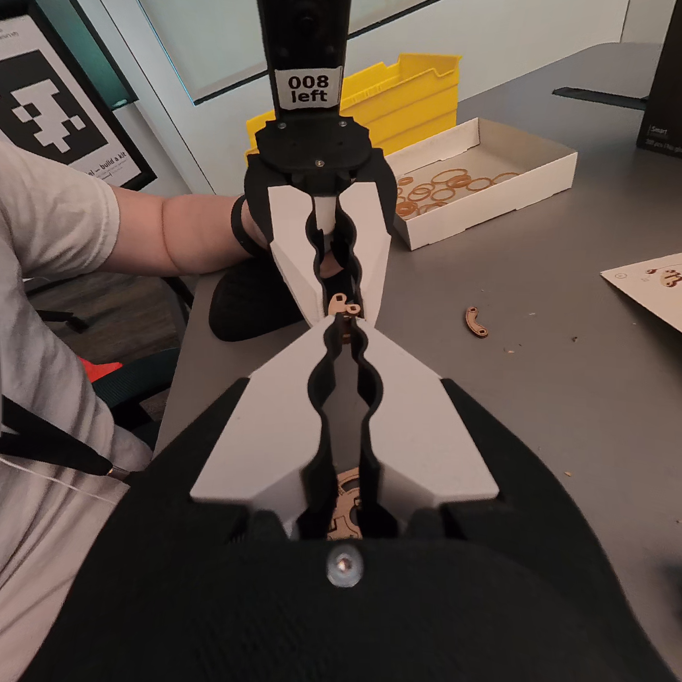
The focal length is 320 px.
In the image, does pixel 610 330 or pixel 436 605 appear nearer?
pixel 436 605

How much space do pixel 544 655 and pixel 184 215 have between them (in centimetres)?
43.6

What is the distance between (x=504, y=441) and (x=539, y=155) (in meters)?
0.38

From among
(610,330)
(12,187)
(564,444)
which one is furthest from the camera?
(12,187)

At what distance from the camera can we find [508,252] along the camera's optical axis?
27.6cm

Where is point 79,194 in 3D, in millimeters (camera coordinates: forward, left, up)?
(333, 264, 148)

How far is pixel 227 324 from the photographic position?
31.1 centimetres

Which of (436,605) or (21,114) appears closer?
(436,605)

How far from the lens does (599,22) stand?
230.9cm

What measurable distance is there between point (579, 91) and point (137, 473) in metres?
0.73

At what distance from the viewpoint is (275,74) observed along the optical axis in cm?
18.5

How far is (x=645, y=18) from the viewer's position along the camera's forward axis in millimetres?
2196

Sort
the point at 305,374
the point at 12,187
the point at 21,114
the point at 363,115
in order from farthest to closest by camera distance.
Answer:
the point at 21,114 → the point at 363,115 → the point at 12,187 → the point at 305,374

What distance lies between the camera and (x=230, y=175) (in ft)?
8.42

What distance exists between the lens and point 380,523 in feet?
0.54

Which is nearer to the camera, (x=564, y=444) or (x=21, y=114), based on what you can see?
(x=564, y=444)

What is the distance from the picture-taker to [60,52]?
1.975ft

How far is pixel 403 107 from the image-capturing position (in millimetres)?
394

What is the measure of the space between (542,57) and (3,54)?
325.1cm

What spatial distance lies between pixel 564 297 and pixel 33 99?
87.4 cm

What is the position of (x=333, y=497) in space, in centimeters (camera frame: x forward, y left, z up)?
(18.1, 0.4, -8.9)

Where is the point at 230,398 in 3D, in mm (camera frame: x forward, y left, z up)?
(89, 30, -16)

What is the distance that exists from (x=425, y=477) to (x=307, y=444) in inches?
1.07
